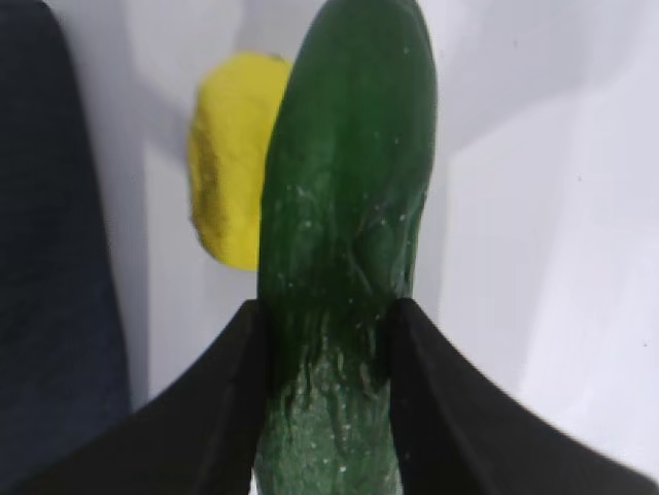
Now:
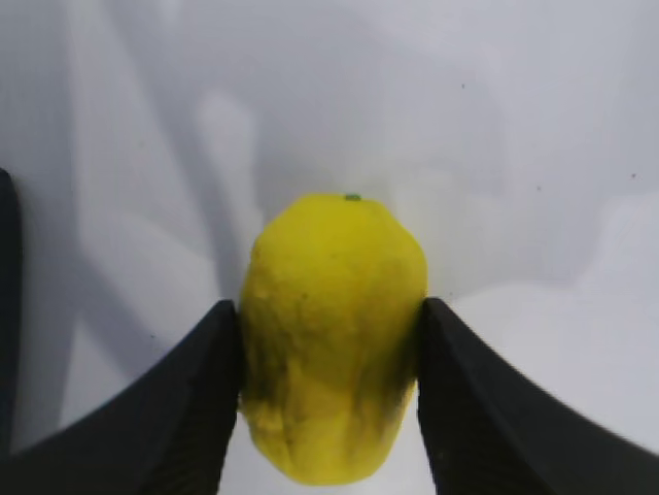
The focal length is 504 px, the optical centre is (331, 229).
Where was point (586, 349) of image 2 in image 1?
[461, 206]
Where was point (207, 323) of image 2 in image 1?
on the gripper
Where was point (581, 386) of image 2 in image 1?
[455, 235]
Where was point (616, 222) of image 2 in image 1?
[491, 104]
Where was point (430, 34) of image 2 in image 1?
out of view
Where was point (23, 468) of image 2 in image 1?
on the gripper
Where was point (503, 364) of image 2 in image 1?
on the gripper
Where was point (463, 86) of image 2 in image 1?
out of view
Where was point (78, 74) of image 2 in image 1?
out of view
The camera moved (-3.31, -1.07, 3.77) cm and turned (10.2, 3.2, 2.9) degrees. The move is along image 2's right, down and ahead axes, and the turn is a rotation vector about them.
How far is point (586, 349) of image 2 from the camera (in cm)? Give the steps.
Same point in image 1: (461, 206)
Lens distortion: small
With the camera's turn undone = (461, 206) rotated by (-10.2, -3.2, -2.9) degrees = (433, 290)
Parallax in x = 433 − 586 = -153 px
Pixels from centre = 433 − 331 = 102 px
Depth = (focal length × move right − pixels from centre × move ahead) / parallax = (504 × (-3.31) − 102 × 3.77) / (-153) = (-1668.24 − 384.54) / (-153) = -2052.78 / (-153) = 13.4 cm
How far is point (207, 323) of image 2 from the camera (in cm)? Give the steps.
Same point in image 1: it moves with the camera, so can't triangulate
Depth by eye ≈ 10.3 cm
